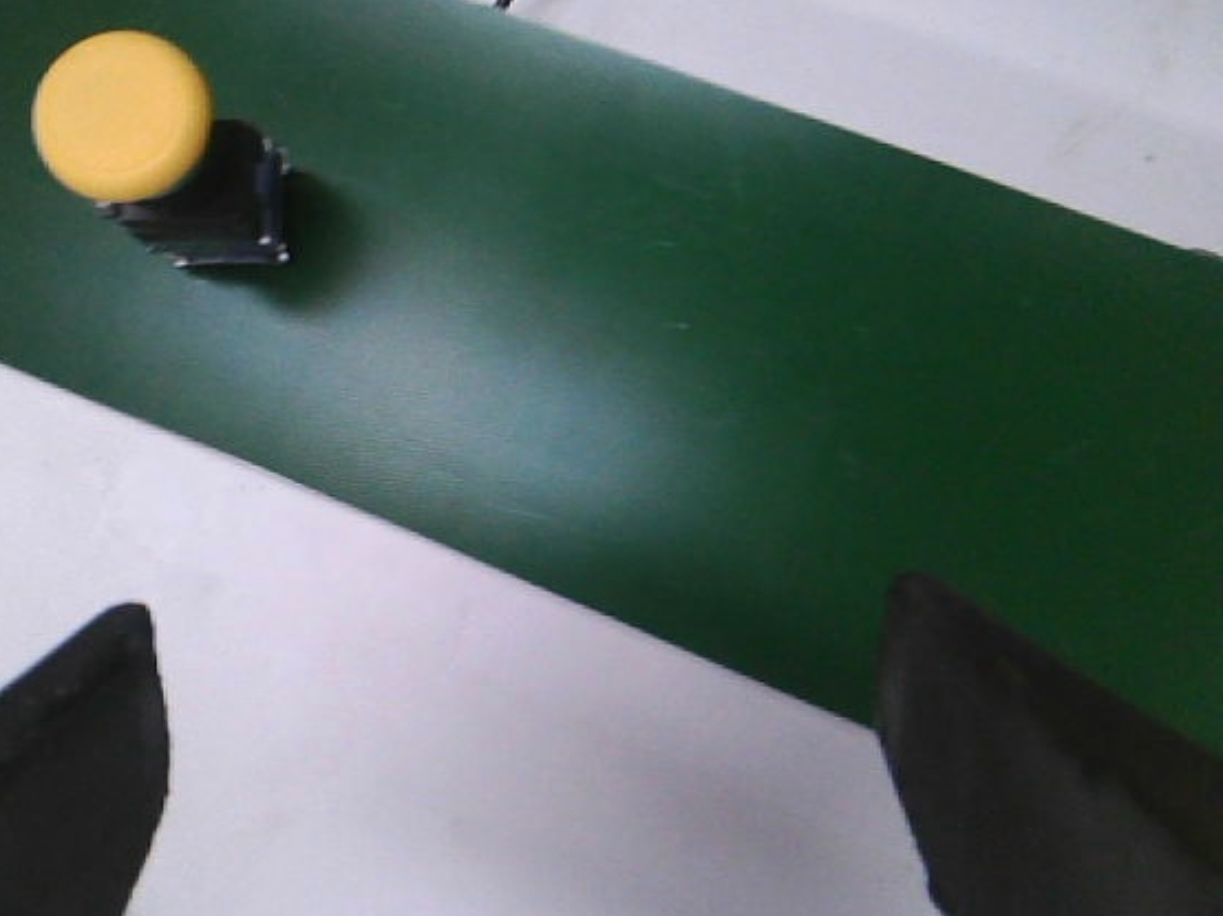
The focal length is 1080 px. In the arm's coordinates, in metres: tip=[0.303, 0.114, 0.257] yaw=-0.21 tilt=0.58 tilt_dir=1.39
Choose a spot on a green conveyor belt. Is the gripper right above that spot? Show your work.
Green conveyor belt: pixel (689, 354)
Spot straight below the gripper: (551, 639)
Offset right in the image ≈ 0.039 m
Offset up in the image ≈ 0.075 m
Image right, in the arm's axes = (cos(yaw), sin(yaw)) = (cos(-0.21), sin(-0.21)) = (0.978, -0.208)
Image up, in the arm's axes = (-sin(yaw), cos(yaw)) = (0.208, 0.978)
Move = offset right · image right + offset up · image up = 0.039 · (0.978, -0.208) + 0.075 · (0.208, 0.978) = (0.054, 0.065) m
New position = tip + move = (0.303, 0.114) + (0.054, 0.065) = (0.357, 0.179) m
Length of the move = √(0.054² + 0.065²) = 0.085 m
Lined up (within 0.02 m)? 0.085 ≥ 0.02, so no
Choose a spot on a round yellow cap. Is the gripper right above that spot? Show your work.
Round yellow cap: pixel (122, 115)
Spot straight below the gripper: (551, 639)
Offset right in the image ≈ -0.082 m
Offset up in the image ≈ 0.107 m
Image right, in the arm's axes = (cos(yaw), sin(yaw)) = (cos(-0.21), sin(-0.21)) = (0.978, -0.208)
Image up, in the arm's axes = (-sin(yaw), cos(yaw)) = (0.208, 0.978)
Move = offset right · image right + offset up · image up = -0.082 · (0.978, -0.208) + 0.107 · (0.208, 0.978) = (-0.058, 0.122) m
New position = tip + move = (0.303, 0.114) + (-0.058, 0.122) = (0.245, 0.236) m
Length of the move = √((-0.058)² + 0.122²) = 0.135 m
Lined up (within 0.02 m)? 0.135 ≥ 0.02, so no
